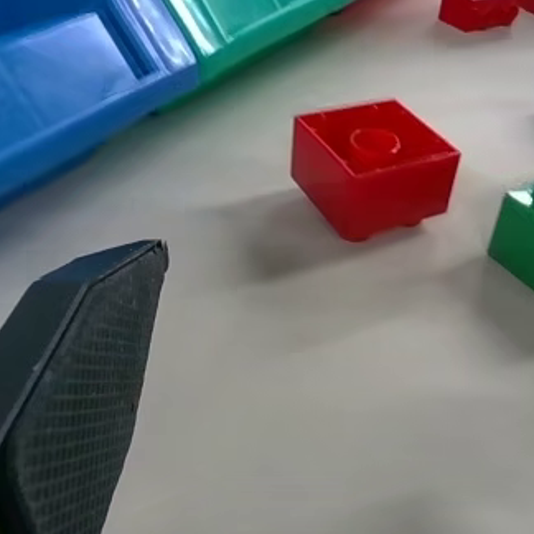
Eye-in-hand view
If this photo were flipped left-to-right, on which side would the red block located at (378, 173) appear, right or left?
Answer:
Left
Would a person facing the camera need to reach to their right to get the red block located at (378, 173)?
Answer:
No
